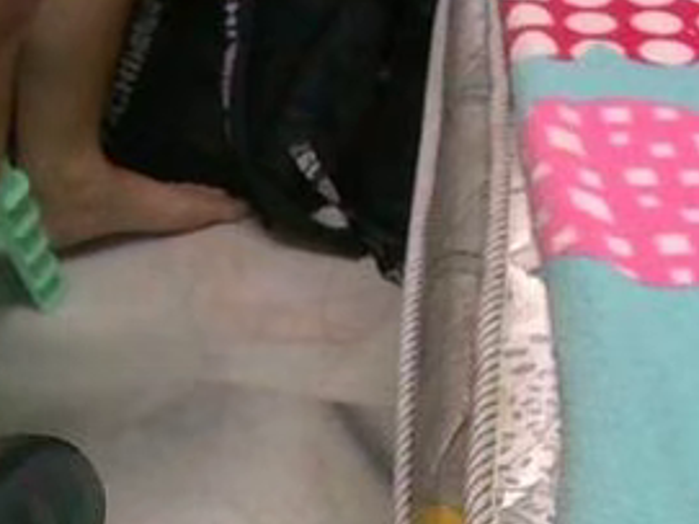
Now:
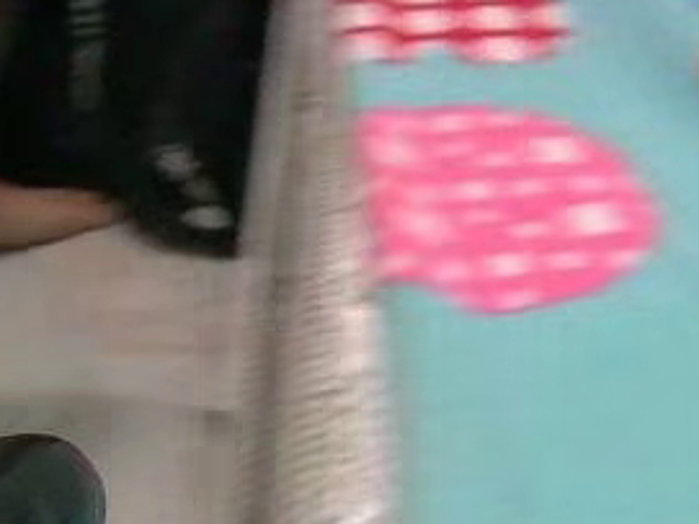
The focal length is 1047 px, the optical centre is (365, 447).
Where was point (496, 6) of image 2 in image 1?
[658, 11]
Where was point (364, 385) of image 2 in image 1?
[539, 347]
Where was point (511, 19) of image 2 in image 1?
[673, 24]
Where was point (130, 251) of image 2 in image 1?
[256, 246]
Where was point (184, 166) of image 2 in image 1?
[313, 166]
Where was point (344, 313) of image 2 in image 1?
[522, 281]
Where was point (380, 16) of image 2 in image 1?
[548, 17]
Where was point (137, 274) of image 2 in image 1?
[265, 268]
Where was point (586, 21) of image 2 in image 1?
out of view
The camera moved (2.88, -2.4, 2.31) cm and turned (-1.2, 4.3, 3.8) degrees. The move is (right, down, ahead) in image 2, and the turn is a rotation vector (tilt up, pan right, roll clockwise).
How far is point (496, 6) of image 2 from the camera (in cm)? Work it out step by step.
In image 1: (658, 11)
Lens distortion: small
With the camera's turn undone = (658, 11) rotated by (1.2, -4.3, -3.8) degrees = (547, -23)
Disparity in x = 547 - 496 = 51 px
Pixels from centre = 547 - 365 = 182 px
Depth = (focal length * move right - pixels from centre * move ahead) / disparity = (1047 * 2.88 - 182 * 2.31) / 51 = (3015.36 - 420.42) / 51 = 2594.94 / 51 = 50.9 cm
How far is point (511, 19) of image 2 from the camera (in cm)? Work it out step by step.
In image 1: (673, 24)
Lens distortion: small
With the camera's turn undone = (673, 24) rotated by (1.2, -4.3, -3.8) degrees = (563, -11)
Disparity in x = 563 - 511 = 52 px
Pixels from centre = 563 - 365 = 198 px
Depth = (focal length * move right - pixels from centre * move ahead) / disparity = (1047 * 2.88 - 198 * 2.31) / 52 = (3015.36 - 457.38) / 52 = 2557.98 / 52 = 49.2 cm
